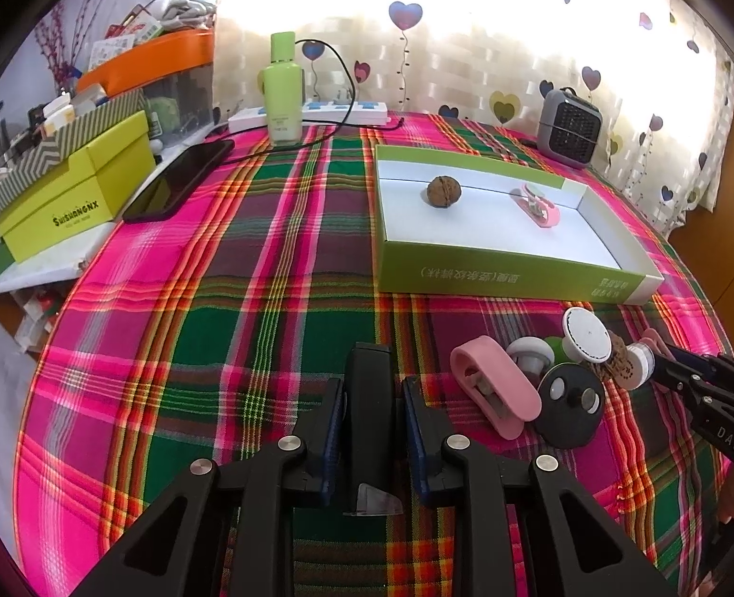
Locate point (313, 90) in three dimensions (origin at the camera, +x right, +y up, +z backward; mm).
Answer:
(-111, 426, -483)

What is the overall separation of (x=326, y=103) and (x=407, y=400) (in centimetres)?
48.3

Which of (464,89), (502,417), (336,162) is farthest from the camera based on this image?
(464,89)

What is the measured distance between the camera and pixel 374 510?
0.078 m

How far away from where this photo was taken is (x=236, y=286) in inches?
6.60

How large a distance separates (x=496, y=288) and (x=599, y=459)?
0.118 metres

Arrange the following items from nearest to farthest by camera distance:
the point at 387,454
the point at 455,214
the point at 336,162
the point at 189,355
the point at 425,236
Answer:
the point at 387,454 → the point at 189,355 → the point at 425,236 → the point at 455,214 → the point at 336,162

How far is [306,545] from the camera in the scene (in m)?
0.082

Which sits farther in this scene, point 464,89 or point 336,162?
point 464,89

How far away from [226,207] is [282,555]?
253 millimetres

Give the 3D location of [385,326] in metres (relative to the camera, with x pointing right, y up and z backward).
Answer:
(0.009, -0.015, -0.153)

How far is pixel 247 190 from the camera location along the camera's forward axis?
246 mm

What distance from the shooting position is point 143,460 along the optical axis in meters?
0.095

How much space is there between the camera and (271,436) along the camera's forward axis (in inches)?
4.41

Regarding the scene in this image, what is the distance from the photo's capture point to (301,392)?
12.7cm

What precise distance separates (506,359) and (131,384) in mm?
194

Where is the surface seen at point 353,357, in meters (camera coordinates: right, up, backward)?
(-0.005, -0.023, -0.110)

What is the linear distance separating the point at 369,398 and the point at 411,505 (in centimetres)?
5.0

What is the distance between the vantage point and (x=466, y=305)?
0.538 ft

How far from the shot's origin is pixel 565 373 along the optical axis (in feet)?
0.365

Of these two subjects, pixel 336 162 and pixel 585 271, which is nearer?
pixel 585 271

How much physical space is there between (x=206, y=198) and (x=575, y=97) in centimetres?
55.7

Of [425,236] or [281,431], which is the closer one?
[281,431]
